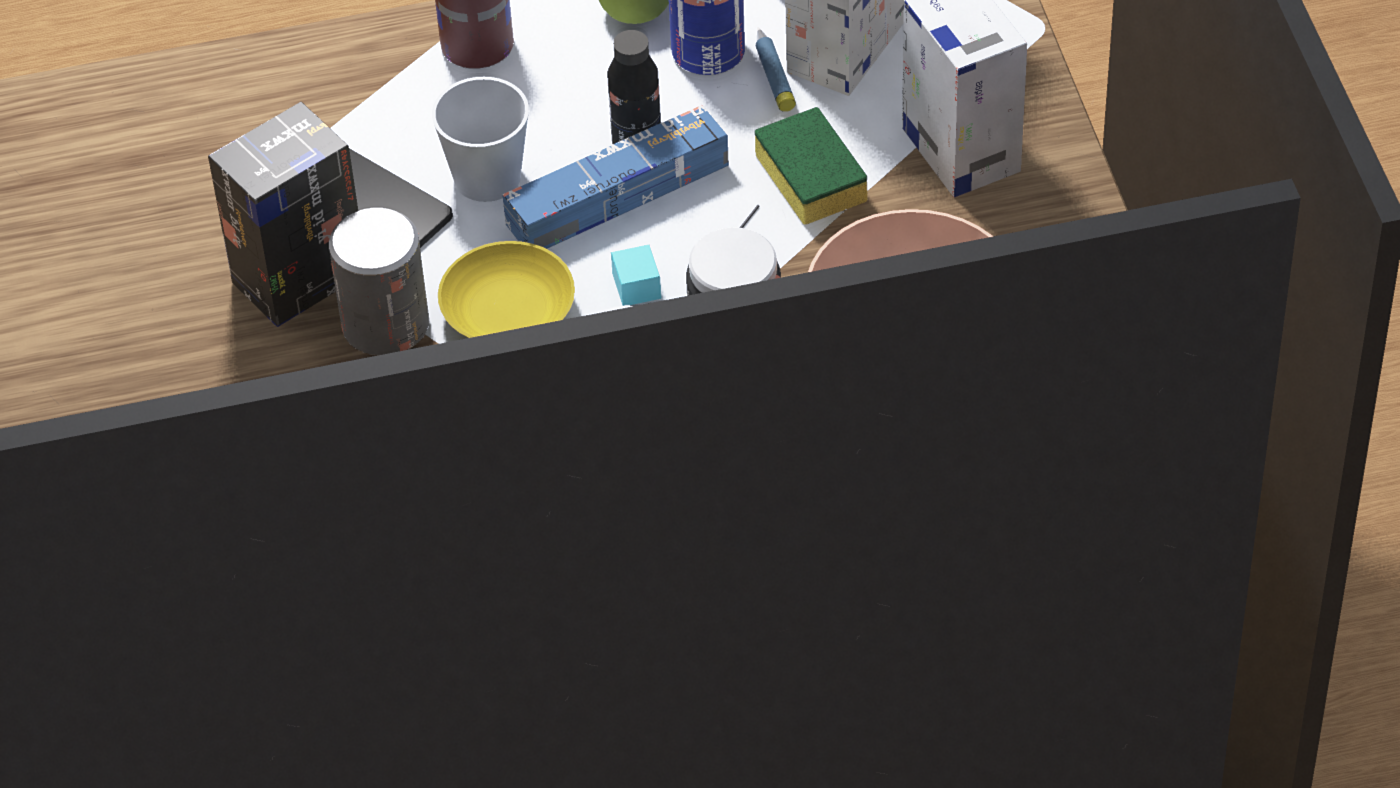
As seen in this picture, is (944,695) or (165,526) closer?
(165,526)

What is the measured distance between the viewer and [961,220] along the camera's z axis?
315.1 centimetres

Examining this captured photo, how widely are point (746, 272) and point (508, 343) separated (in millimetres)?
412

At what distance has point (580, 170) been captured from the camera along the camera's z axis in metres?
3.22

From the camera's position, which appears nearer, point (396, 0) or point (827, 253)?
point (827, 253)

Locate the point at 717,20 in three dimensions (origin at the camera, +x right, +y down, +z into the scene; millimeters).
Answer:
(15, -327, 3292)

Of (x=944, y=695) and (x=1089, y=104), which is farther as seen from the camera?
(x=1089, y=104)

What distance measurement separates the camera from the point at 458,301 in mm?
3173

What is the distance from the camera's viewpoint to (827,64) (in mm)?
3310

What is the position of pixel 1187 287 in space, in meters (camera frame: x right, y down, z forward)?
(0.363, -0.079, 2.803)

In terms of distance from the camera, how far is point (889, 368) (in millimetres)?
2795

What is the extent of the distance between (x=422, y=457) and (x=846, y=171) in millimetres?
624

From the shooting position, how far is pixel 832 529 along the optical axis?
2929mm

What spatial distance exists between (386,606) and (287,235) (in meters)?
0.39

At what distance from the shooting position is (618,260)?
10.403 feet

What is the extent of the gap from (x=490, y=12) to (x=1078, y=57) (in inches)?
55.07

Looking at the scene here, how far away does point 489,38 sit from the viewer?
333.2 cm
